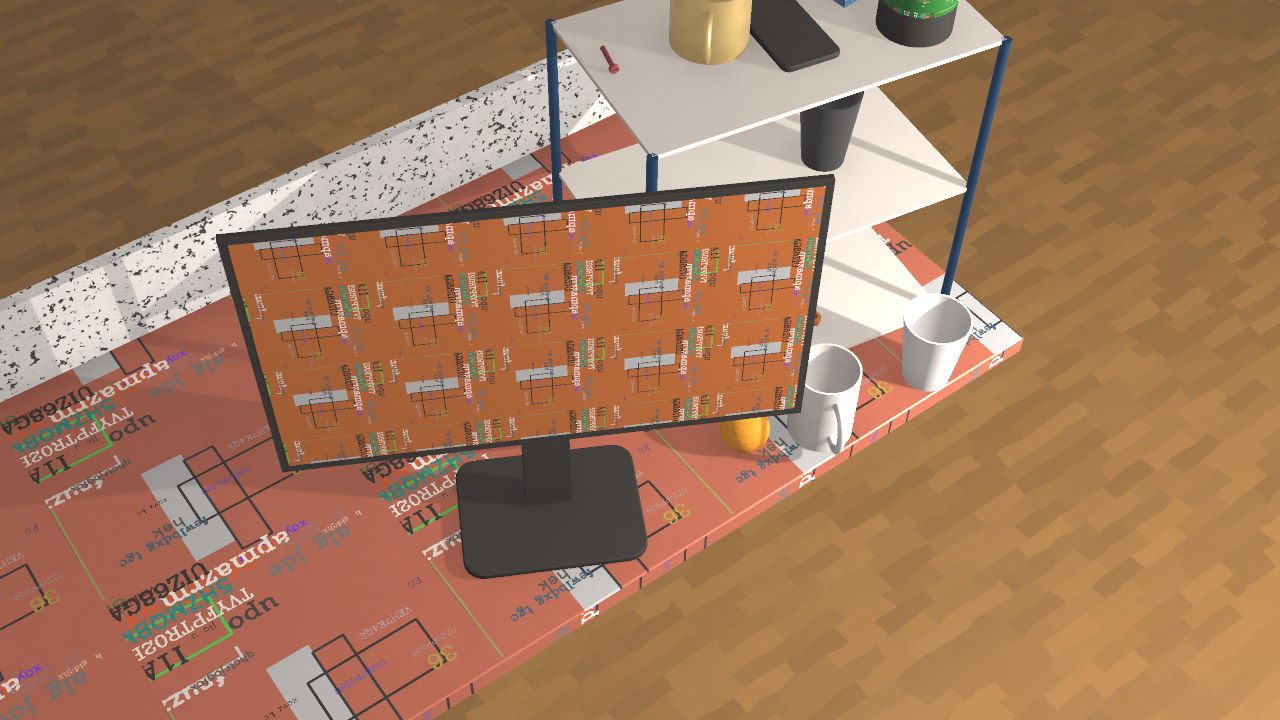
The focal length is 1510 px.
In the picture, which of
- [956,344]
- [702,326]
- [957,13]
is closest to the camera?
[702,326]

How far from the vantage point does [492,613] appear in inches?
68.43

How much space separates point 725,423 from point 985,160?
195.1 cm

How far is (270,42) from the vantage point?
3851mm

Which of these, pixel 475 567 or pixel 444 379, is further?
pixel 475 567

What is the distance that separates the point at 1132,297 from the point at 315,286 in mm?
2307

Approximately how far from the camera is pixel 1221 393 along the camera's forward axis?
313.1cm

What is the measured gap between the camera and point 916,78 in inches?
149.08

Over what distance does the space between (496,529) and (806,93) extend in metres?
0.628

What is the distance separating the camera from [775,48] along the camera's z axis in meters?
1.674

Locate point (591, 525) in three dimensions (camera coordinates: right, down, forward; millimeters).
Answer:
(-58, 199, 1807)

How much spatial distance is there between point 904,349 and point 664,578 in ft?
3.380

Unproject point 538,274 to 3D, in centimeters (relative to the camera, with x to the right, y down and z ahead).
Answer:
(-10.2, -8.6, 150.8)

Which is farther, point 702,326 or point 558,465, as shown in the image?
point 558,465

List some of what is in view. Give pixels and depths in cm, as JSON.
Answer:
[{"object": "mug", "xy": [709, 29], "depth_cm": 159.9}]

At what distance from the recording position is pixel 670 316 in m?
1.586

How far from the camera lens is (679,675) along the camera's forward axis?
8.833ft

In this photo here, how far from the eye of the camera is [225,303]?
6.717 feet
